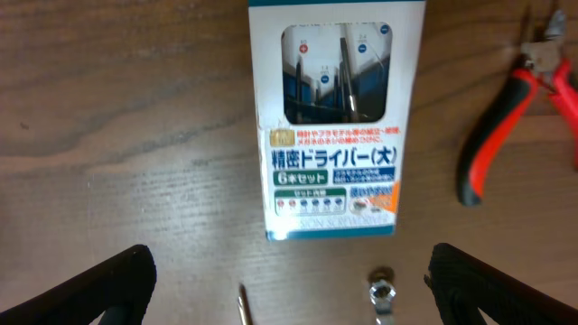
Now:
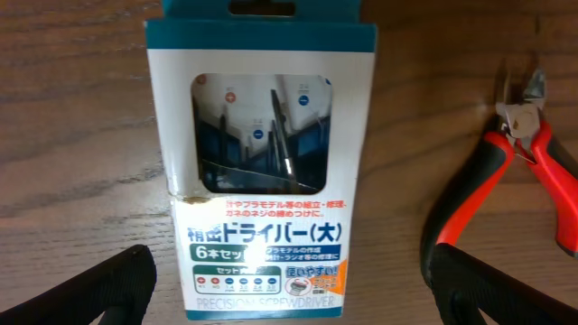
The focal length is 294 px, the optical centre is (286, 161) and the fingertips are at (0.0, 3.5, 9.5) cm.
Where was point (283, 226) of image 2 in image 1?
[349, 151]
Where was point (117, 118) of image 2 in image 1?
[207, 73]
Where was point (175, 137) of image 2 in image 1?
[267, 79]
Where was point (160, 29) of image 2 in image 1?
out of view
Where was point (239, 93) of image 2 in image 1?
[310, 45]
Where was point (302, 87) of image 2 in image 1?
[361, 37]
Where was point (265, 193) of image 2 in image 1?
[337, 123]
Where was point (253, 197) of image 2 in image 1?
[326, 127]
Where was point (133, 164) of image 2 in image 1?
[219, 112]
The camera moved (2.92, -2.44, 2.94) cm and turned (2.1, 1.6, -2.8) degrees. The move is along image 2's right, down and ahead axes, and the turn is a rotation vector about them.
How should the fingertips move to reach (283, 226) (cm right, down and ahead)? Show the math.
Match in image 1: (349, 151)
Lens distortion: small
Without the rotation = (349, 151) rotated by (-2.1, -1.6, 2.8) degrees = (341, 165)
Disparity in y = 165 − 226 = -61 px
Pixels from centre = 165 − 161 = 4 px
Depth = (focal length × move down − pixels from centre × move ahead) ÷ disparity = (294 × (-2.44) − 4 × 2.94) ÷ (-61) = (-717.36 − 11.76) ÷ (-61) = -729.12 ÷ (-61) = 12.0 cm
Right of the camera = (x − centre x) × depth ÷ focal length = (283 − 286) × 12.0 ÷ 294 = -0.1 cm
Down from the camera = (y − centre y) × depth ÷ focal length = (226 − 161) × 12.0 ÷ 294 = 2.7 cm
Offset = (right, down, depth) − fingertips = (-0.1, 2.7, 12.0) − (0.0, 3.5, 9.5) = (-0.1, -0.8, 2.5) cm
Would the fingertips close on that exact spot? no
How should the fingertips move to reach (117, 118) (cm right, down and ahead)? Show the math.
Match in image 1: (207, 73)
Lens distortion: small
Without the rotation = (207, 73) rotated by (-2.1, -1.6, 2.8) degrees = (203, 80)
Disparity in x = 203 − 117 = 86 px
Pixels from centre = 203 − 286 = -83 px
Depth = (focal length × move right − pixels from centre × move ahead) ÷ disparity = (294 × 2.92 − (-83) × 2.94) ÷ 86 = (858.48 − (-244.02)) ÷ 86 = 1102.5 ÷ 86 = 12.8 cm
Right of the camera = (x − centre x) × depth ÷ focal length = (117 − 286) × 12.8 ÷ 294 = -7.4 cm
Down from the camera = (y − centre y) × depth ÷ focal length = (118 − 161) × 12.8 ÷ 294 = -1.9 cm
Offset = (right, down, depth) − fingertips = (-7.4, -1.9, 12.8) − (0.0, 3.5, 9.5) = (-7.4, -5.4, 3.3) cm
Would the fingertips close on that exact spot? no
